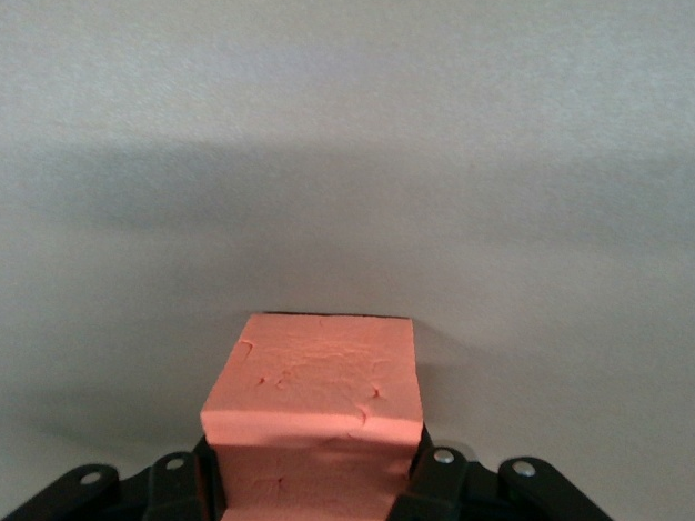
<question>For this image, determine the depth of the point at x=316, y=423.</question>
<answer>11.7 cm</answer>
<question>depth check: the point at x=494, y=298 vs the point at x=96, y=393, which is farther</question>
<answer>the point at x=96, y=393</answer>
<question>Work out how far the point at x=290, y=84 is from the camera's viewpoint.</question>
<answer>14.6 cm</answer>
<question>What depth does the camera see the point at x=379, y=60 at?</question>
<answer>14.0 cm</answer>
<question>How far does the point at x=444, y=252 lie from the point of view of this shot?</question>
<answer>15.6 cm</answer>
